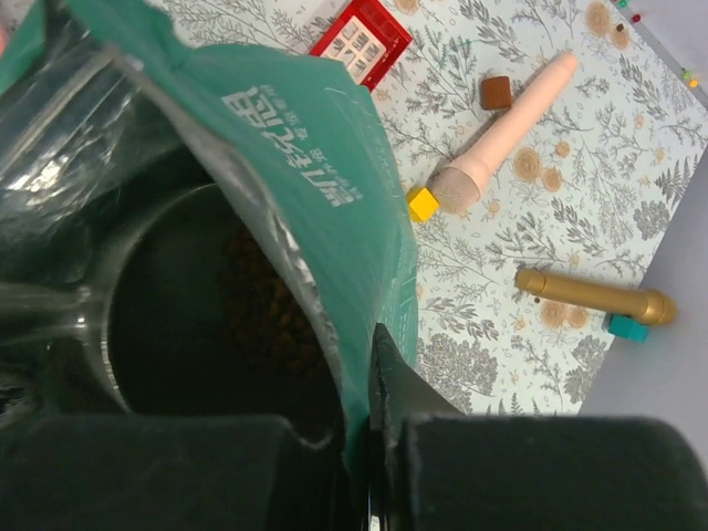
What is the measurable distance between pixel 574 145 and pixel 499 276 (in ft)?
0.614

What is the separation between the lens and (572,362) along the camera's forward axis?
0.598m

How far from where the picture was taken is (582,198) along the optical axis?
58.0 centimetres

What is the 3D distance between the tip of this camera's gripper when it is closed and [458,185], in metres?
0.353

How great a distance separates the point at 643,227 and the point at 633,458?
27.49 inches

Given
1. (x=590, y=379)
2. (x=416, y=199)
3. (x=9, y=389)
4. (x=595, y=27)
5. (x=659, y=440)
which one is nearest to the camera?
(x=659, y=440)

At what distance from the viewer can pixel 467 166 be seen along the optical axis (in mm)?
473

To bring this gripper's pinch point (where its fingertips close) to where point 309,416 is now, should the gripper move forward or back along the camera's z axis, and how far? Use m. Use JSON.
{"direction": "back", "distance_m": 0.073}

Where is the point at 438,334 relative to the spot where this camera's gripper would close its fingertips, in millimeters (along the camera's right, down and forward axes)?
(90, 56, 377)

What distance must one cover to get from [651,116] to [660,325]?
0.274 meters

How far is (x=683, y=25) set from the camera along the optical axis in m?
0.583

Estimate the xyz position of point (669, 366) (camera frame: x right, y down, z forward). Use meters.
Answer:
(0.394, 0.126, 0.579)

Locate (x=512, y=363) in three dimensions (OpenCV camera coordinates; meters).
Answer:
(0.190, 0.117, 0.565)

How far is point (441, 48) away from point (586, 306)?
34.8 cm

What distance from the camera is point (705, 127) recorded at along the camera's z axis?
647 mm

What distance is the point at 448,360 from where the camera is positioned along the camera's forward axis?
533 millimetres

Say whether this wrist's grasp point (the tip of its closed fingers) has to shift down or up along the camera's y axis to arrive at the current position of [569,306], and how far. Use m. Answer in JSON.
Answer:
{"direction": "down", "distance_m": 0.032}

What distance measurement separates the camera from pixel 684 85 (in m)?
0.626

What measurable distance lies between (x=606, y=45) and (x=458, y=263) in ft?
1.091

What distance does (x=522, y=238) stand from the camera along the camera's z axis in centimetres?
55.4

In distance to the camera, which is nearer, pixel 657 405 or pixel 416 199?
pixel 416 199

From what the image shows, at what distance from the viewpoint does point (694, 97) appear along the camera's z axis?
63.4 centimetres

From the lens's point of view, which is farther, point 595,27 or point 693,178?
point 693,178

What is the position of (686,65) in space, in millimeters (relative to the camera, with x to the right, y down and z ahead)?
(452, -271, 633)

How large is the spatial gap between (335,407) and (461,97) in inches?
19.30

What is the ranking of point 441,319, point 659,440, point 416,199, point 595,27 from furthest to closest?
point 595,27
point 441,319
point 416,199
point 659,440
